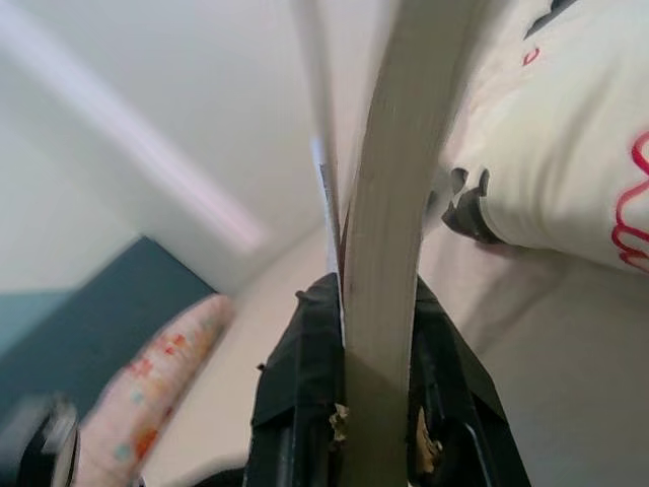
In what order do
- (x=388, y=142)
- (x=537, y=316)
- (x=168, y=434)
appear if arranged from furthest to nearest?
(x=168, y=434), (x=537, y=316), (x=388, y=142)

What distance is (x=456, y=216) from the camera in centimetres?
31.5

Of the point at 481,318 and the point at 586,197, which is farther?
the point at 481,318

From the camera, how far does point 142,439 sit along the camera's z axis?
3.023 feet

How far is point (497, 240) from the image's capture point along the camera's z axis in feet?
0.99

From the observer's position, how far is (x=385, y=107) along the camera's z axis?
65 millimetres

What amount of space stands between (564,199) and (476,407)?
16.8 cm

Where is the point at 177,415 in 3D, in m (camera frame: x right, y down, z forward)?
(-0.321, 0.397, 0.917)

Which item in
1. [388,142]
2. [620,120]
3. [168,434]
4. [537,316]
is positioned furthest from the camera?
[168,434]

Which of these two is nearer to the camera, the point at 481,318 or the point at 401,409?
the point at 401,409

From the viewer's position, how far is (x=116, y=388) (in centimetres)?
103.1

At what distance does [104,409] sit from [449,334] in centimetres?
111.6

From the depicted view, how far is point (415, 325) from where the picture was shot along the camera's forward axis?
72 millimetres

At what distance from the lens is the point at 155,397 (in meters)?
0.98

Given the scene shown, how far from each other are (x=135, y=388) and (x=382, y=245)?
1100 mm

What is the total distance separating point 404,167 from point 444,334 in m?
0.03

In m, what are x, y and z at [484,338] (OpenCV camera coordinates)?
(0.101, 0.063, 0.255)

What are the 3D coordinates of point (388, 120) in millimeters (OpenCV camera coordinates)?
(11, -18, 65)

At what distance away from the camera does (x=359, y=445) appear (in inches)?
2.69

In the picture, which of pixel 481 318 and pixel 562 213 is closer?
pixel 562 213

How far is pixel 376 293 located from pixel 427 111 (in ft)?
0.10

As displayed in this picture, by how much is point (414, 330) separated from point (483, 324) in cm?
21.7

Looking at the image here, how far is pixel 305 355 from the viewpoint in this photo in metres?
0.07
